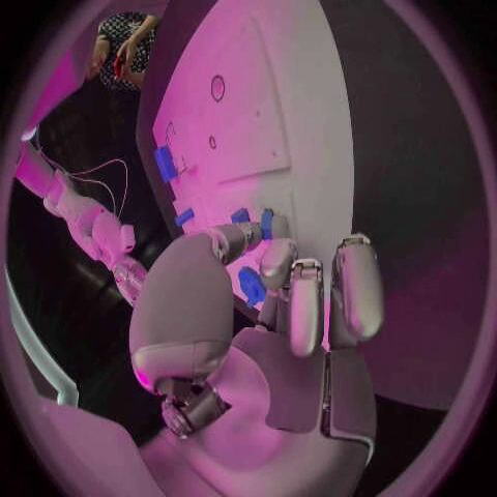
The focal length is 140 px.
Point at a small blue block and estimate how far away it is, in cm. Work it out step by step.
Location: (163, 155)
Edges: (160, 148), (171, 179)
Apparent span = sqrt((171 - 160)^2 + (179 - 148)^2) = 33 px
Real span ≈ 5.7 cm
Distance from the camera = focal length * real span / apparent span = 140 * 5.7 / 33 = 24.2 cm
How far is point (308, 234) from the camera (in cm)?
12.8
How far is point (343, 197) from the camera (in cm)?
9.0
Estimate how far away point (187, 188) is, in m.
0.256
